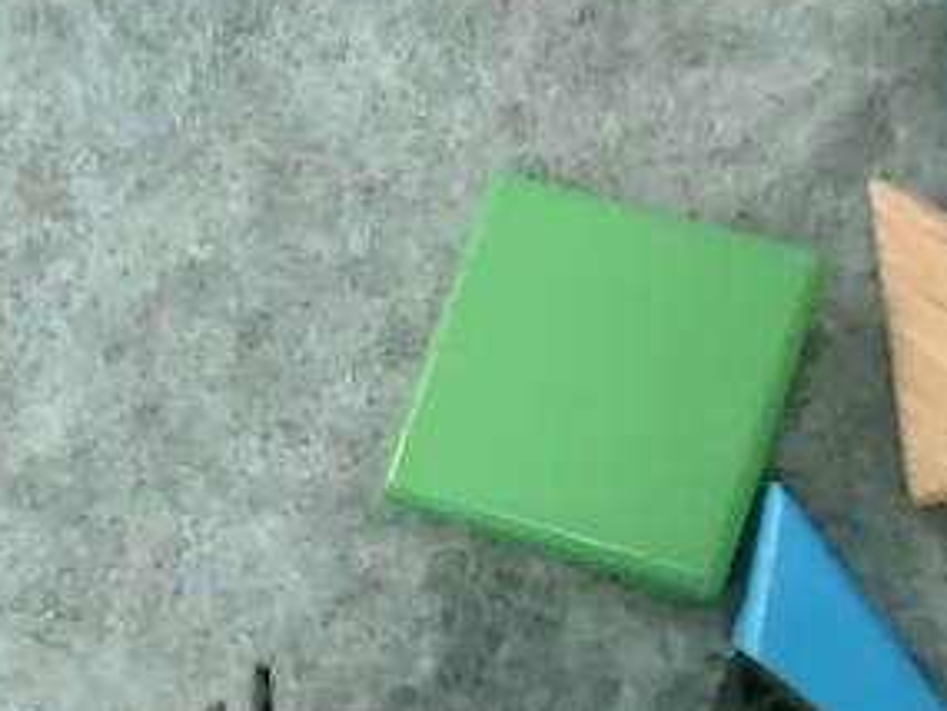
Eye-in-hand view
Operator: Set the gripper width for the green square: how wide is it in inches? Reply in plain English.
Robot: The span of the green square from edge to edge is 1.2 inches.
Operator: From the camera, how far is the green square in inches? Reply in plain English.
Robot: The green square sits 5.4 inches from the camera.
